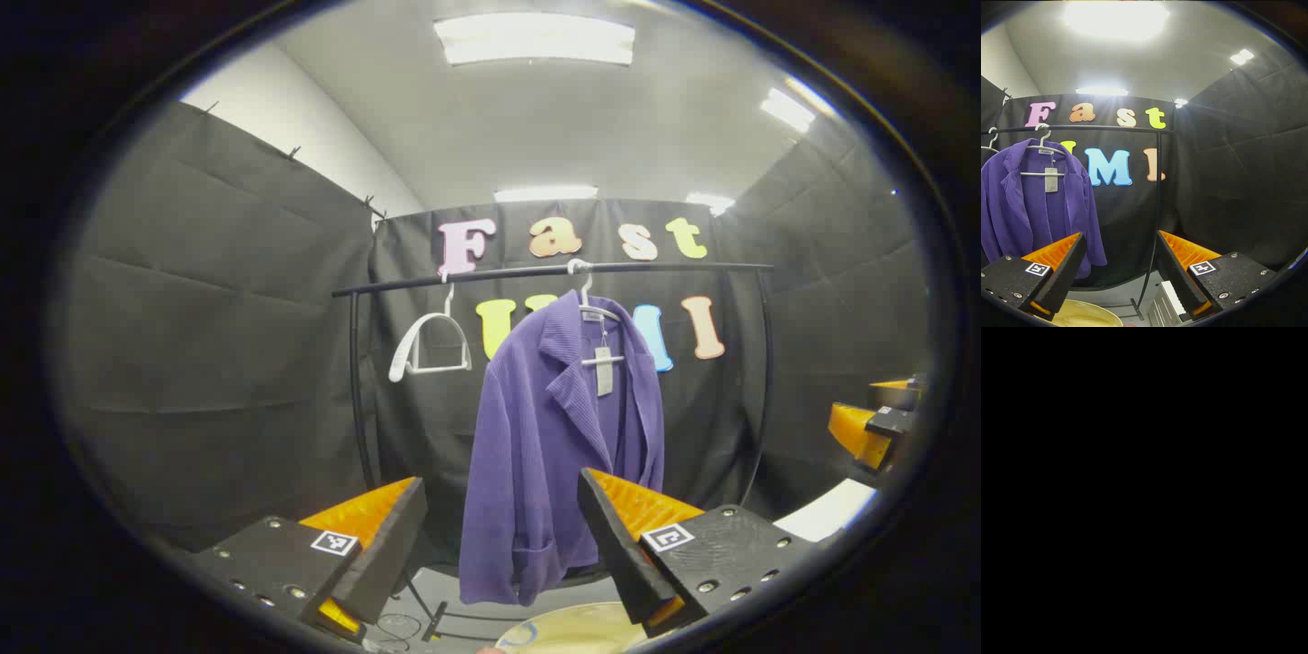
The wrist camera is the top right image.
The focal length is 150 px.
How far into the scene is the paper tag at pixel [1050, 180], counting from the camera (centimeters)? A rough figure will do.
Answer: 42 centimeters.
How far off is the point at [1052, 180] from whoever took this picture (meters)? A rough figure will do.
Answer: It's 0.42 meters away.
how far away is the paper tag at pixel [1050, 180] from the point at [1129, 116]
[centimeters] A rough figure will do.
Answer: roughly 102 centimeters
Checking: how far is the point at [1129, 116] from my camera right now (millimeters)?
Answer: It's about 1255 millimeters away.
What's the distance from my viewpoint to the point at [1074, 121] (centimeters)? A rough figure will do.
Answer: The depth is 108 centimeters.
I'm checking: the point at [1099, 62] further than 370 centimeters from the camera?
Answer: no
